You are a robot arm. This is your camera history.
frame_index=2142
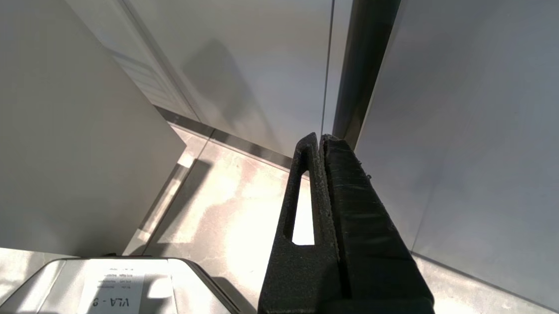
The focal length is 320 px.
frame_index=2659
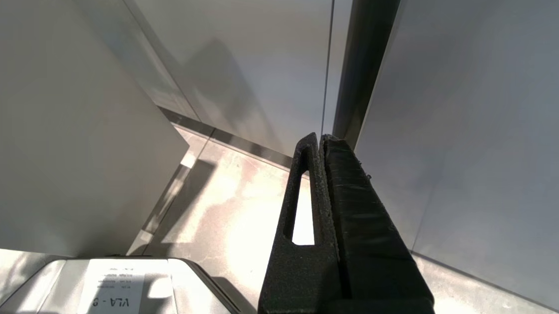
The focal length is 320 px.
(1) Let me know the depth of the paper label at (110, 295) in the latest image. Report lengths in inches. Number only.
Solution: 21.4
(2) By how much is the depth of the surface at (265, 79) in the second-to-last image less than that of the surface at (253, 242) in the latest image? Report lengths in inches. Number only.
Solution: 12.4
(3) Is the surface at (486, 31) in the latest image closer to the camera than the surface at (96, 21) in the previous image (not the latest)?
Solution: Yep.
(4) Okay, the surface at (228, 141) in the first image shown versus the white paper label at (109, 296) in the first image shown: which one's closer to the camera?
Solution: white paper label at (109, 296) in the first image shown
